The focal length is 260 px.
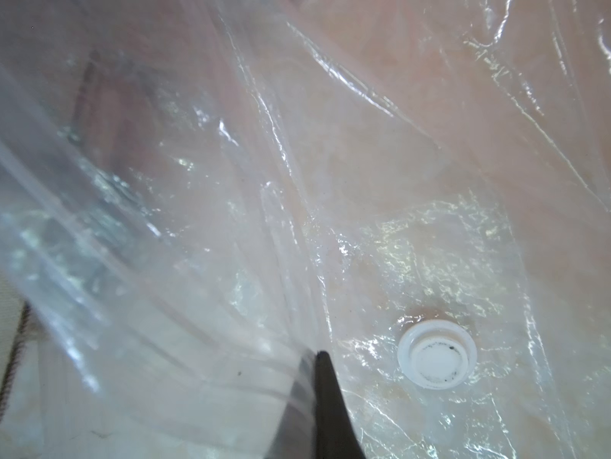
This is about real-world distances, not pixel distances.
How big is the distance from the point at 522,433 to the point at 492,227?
0.140 metres

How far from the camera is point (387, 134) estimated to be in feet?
0.671

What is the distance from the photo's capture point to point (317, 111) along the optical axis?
214 mm

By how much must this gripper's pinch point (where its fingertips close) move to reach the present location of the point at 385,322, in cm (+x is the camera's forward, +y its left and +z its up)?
(10.8, -6.2, -1.9)

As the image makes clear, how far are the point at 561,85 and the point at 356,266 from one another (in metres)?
0.193

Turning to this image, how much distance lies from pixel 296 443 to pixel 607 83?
28.2cm

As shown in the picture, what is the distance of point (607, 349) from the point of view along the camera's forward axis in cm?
17.5

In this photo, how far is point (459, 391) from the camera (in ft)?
0.634

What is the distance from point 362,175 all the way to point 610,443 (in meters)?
0.244

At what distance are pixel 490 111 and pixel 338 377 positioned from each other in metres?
0.228

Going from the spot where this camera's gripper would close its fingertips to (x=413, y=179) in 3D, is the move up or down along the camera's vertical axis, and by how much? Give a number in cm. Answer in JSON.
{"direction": "up", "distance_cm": 8.6}

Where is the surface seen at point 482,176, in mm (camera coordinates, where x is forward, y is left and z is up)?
(191, -134, 37)

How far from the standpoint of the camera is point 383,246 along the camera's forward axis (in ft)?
0.668

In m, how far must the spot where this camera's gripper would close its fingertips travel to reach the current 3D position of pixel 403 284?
0.129

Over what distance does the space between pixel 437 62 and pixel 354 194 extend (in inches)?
4.55

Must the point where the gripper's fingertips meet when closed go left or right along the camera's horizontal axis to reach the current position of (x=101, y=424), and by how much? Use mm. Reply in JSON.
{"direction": "left", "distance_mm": 205}

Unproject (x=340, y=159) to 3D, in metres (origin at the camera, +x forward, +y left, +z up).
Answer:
(0.211, -0.029, 0.054)

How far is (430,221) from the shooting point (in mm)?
197

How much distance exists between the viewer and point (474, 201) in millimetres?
191

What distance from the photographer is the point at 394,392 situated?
0.204m

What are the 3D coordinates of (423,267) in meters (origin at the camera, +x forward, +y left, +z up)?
(0.198, -0.092, -0.027)

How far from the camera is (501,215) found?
0.188 meters
